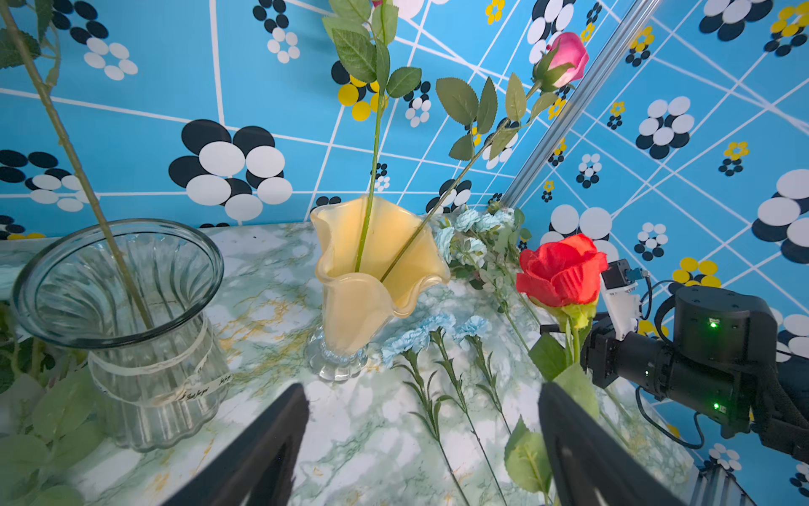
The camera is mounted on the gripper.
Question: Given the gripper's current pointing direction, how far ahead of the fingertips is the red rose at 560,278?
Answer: About 12.6 centimetres along the axis.

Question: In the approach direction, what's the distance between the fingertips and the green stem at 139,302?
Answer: 11.5 centimetres or so.

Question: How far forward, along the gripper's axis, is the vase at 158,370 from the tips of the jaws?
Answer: I'd say 8.8 centimetres.

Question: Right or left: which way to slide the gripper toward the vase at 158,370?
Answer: Left, as far as I can tell.

